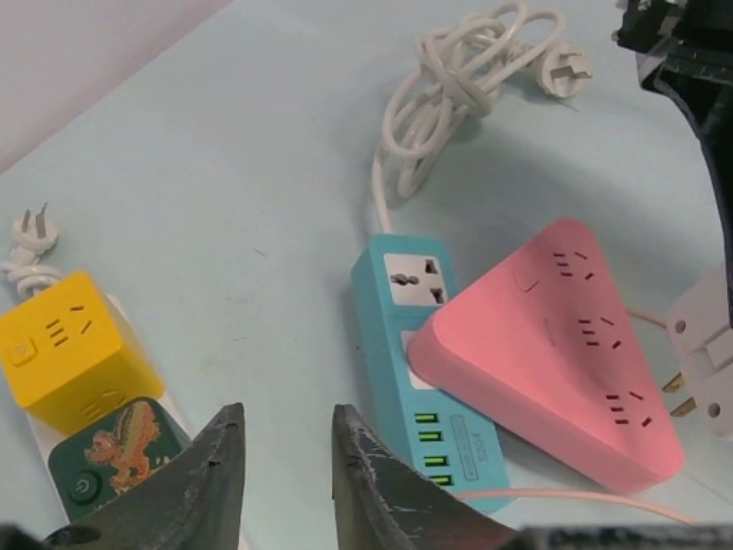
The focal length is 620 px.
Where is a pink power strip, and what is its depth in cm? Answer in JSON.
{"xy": [527, 347], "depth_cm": 30.1}
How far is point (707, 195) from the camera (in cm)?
38.0
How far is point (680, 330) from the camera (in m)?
0.259
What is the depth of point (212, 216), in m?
0.444
